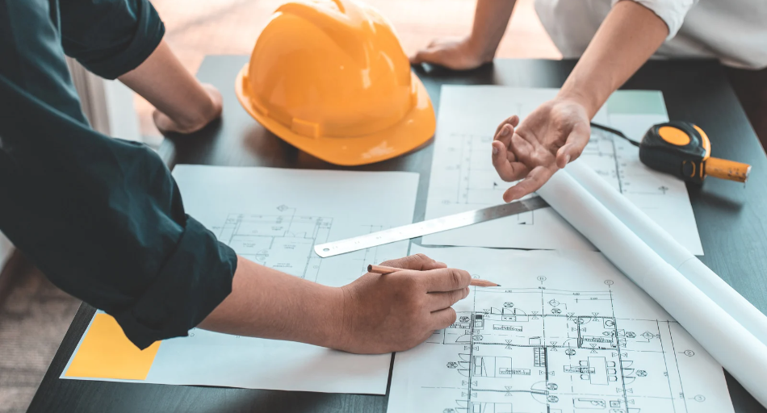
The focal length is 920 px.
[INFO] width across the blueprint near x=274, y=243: 33.4 cm
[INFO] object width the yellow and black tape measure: 6.7 cm
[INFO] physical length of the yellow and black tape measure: 20.0 cm
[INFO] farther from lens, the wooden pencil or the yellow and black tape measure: The yellow and black tape measure
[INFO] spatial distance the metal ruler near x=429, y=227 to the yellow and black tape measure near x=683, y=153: 32.4 cm
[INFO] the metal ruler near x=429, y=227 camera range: 107.5 cm
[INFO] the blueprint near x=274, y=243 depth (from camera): 106.6 cm
